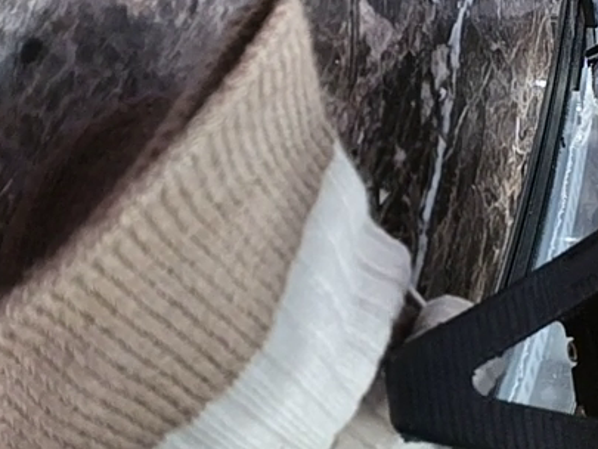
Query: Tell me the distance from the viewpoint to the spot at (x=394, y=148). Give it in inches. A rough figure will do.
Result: approx. 4 inches
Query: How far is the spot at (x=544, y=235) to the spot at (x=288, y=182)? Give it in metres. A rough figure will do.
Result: approx. 0.23 metres
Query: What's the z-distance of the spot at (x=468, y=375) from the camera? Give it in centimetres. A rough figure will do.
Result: approx. 8 centimetres
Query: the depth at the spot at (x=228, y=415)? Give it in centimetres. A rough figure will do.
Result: approx. 7 centimetres
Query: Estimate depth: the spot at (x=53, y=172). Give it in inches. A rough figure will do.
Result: approx. 2 inches
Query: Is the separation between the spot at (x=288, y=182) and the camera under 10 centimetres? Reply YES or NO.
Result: YES
